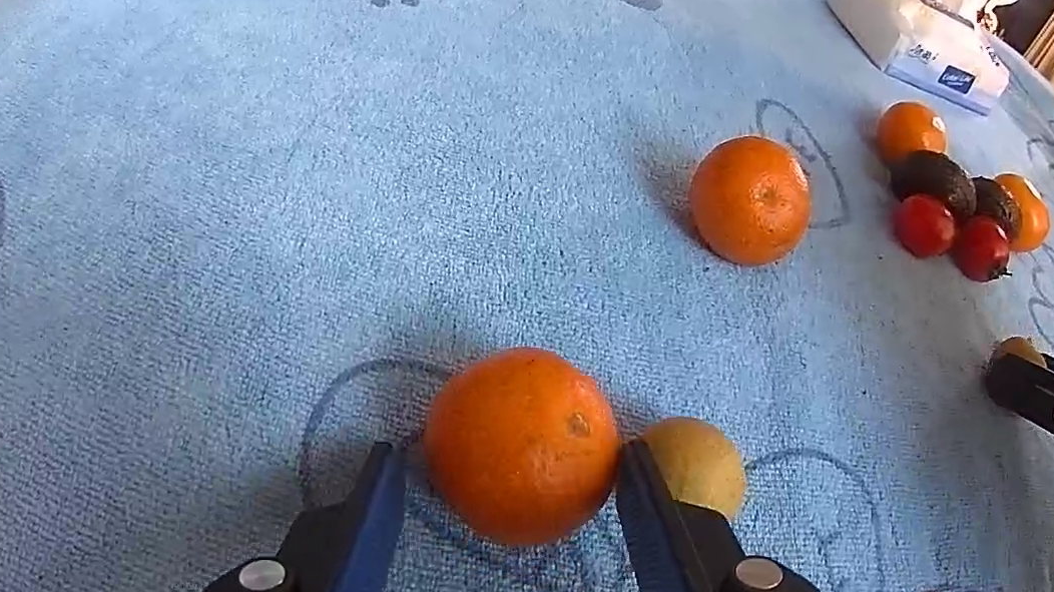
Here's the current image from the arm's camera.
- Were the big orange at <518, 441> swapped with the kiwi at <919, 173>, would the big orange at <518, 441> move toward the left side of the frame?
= no
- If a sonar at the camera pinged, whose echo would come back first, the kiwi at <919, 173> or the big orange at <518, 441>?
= the big orange
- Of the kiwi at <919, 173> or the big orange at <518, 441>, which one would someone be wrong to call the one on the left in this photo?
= the kiwi
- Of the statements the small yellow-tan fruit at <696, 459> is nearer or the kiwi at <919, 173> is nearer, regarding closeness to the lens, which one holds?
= the small yellow-tan fruit is nearer
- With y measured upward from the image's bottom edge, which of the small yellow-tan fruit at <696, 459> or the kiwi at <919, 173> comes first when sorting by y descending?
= the kiwi
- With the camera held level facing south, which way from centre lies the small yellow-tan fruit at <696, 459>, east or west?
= west
